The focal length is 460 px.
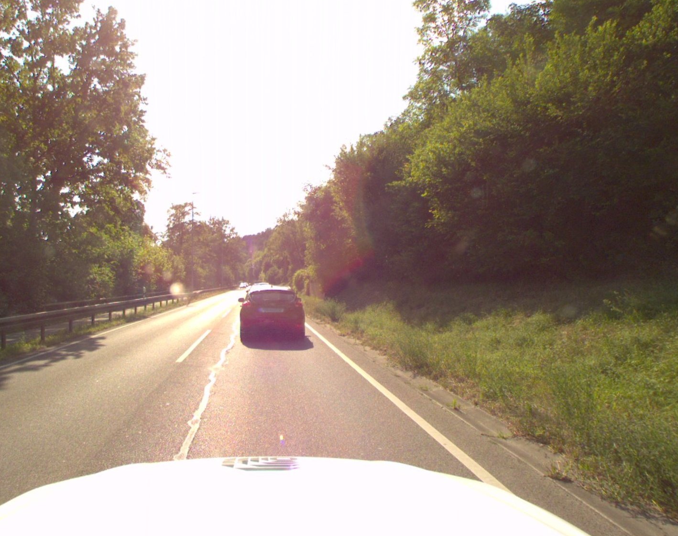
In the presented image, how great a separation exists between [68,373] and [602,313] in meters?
9.05

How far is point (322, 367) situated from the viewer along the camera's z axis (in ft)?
27.3

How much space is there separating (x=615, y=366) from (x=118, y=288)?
1136 inches

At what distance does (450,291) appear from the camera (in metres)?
15.7

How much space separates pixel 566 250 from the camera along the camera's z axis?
1288 centimetres

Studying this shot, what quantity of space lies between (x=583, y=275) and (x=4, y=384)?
12.3 metres

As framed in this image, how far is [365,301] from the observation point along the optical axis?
21629 mm

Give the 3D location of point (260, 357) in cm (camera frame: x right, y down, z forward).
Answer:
(-165, 180, 926)

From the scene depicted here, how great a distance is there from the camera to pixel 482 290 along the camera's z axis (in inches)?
543

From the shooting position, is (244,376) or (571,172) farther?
(571,172)

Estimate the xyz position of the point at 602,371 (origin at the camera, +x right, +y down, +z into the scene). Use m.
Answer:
(3.33, 1.35, 6.78)

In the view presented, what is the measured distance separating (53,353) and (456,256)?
11960 millimetres

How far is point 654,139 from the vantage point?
10131mm

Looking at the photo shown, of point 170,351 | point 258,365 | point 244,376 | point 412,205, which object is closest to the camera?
point 244,376

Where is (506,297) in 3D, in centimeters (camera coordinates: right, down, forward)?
(385, 72, 1207)

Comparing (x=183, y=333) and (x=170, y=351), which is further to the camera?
(x=183, y=333)

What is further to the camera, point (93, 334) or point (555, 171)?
point (93, 334)

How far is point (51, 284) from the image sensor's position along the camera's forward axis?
19.9 m

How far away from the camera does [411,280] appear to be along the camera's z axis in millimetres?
20993

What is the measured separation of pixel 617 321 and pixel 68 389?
8.31 metres

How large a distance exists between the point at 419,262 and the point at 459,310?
560cm

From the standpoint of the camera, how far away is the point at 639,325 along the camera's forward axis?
7.58 m

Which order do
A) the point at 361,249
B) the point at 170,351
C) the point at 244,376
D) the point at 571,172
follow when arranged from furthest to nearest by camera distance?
the point at 361,249
the point at 571,172
the point at 170,351
the point at 244,376
